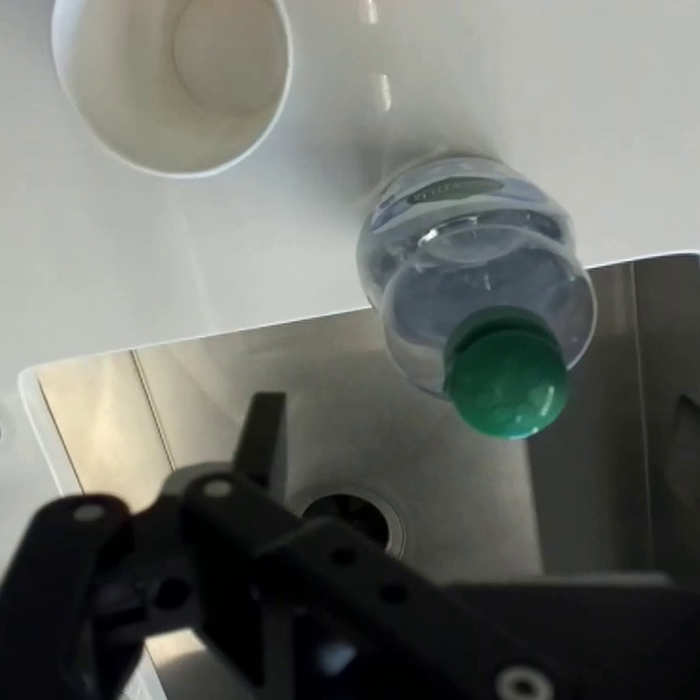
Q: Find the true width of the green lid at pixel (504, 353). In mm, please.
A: 30 mm
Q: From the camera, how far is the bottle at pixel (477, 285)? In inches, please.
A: 8.1 in
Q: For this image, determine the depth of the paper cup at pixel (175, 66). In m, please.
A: 0.358 m
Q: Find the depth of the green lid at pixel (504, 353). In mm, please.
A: 175 mm
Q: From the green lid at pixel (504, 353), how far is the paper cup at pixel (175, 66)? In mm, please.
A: 264 mm
